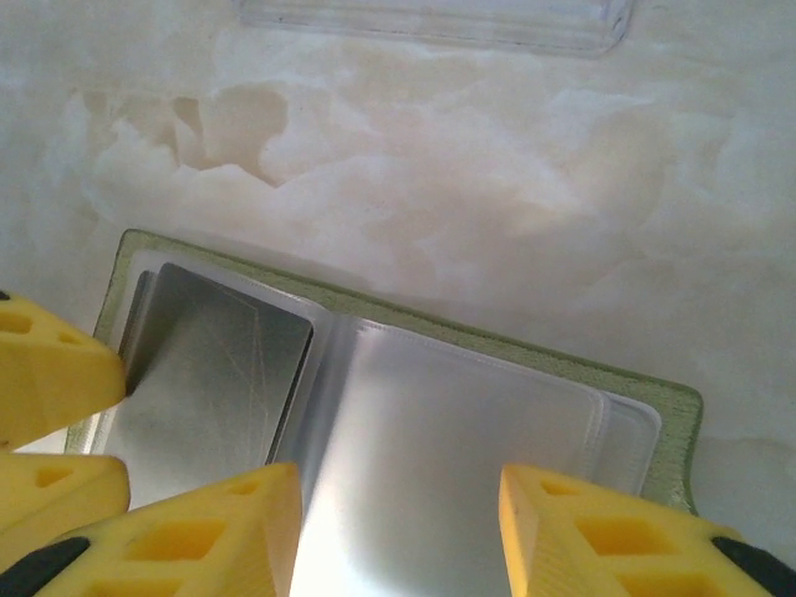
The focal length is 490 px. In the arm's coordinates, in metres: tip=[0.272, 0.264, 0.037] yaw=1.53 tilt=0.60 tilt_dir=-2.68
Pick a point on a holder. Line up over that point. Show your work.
Holder: at (496, 341)
Spot straight below the gripper: (435, 456)
Offset right in the image ≈ 0.015 m
Offset up in the image ≈ 0.028 m
Image right, in the arm's axes = (cos(yaw), sin(yaw)) = (cos(1.53), sin(1.53)) = (0.041, 0.999)
Image up, in the arm's axes = (-sin(yaw), cos(yaw)) = (-0.999, 0.041)
Move = offset right × image right + offset up × image up = 0.015 × (0.041, 0.999) + 0.028 × (-0.999, 0.041) = (-0.027, 0.016) m
Target = tip + move = (0.272, 0.264) + (-0.027, 0.016) = (0.245, 0.280) m
Distance to move = √((-0.027)² + 0.016²) = 0.031 m
Lined up to begin with (within 0.02 m)? 0.031 ≥ 0.02, so no
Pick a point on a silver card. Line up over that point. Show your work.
Silver card: at (205, 373)
Spot straight below the gripper: (435, 456)
Offset right in the image ≈ -0.066 m
Offset up in the image ≈ 0.018 m
Image right, in the arm's axes = (cos(yaw), sin(yaw)) = (cos(1.53), sin(1.53)) = (0.041, 0.999)
Image up, in the arm's axes = (-sin(yaw), cos(yaw)) = (-0.999, 0.041)
Move = offset right × image right + offset up × image up = -0.066 × (0.041, 0.999) + 0.018 × (-0.999, 0.041) = (-0.021, -0.065) m
Target = tip + move = (0.272, 0.264) + (-0.021, -0.065) = (0.251, 0.199) m
Distance to move = √((-0.021)² + (-0.065)²) = 0.068 m
Lined up to begin with (within 0.02 m)? 0.068 ≥ 0.02, so no
